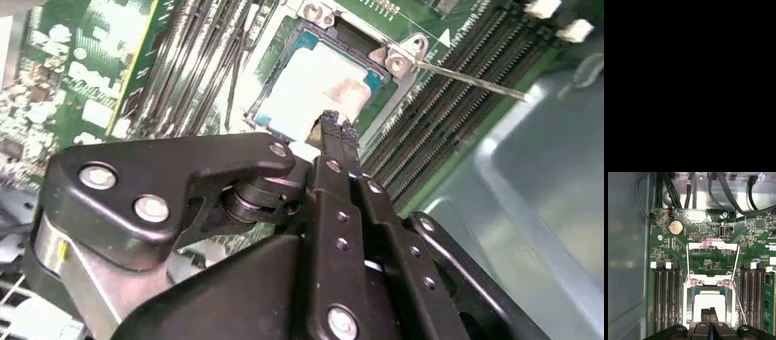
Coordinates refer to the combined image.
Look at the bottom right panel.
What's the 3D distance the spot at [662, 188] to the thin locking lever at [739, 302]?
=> 21.3 cm
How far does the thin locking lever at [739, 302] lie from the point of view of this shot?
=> 19.5 cm
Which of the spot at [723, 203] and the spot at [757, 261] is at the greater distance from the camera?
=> the spot at [723, 203]
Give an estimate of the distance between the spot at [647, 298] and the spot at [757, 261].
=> 16.8 cm
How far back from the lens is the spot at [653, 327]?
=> 20.2 cm
